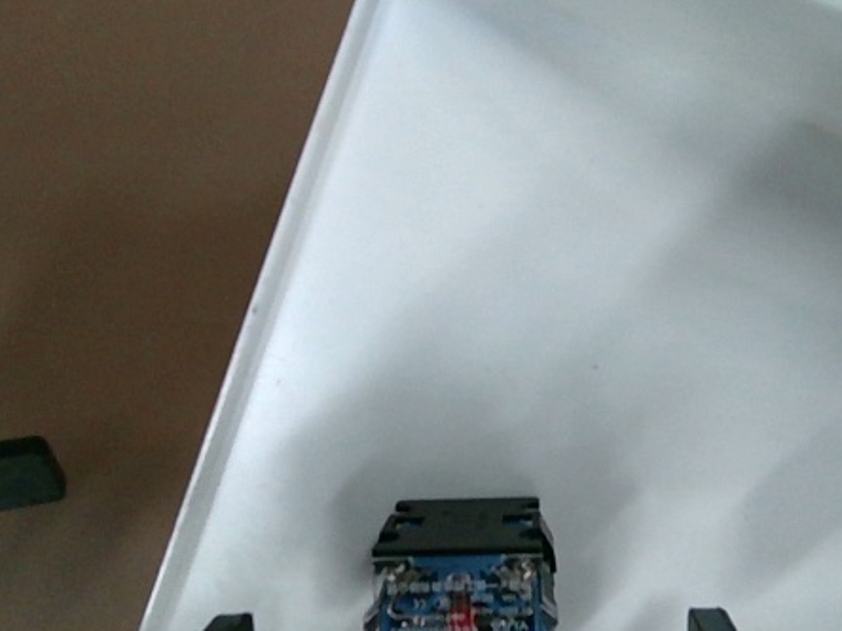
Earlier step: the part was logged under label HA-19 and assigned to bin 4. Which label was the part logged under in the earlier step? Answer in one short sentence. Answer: The part was logged under label HA-19.
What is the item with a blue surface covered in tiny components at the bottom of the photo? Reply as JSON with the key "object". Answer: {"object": "circuit board module"}
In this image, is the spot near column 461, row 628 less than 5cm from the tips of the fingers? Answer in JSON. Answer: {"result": true}
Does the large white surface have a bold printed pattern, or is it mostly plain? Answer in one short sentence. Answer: It is mostly plain, with soft shadows and a few tiny specks.
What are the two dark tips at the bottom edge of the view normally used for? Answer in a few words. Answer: Gripping and holding objects
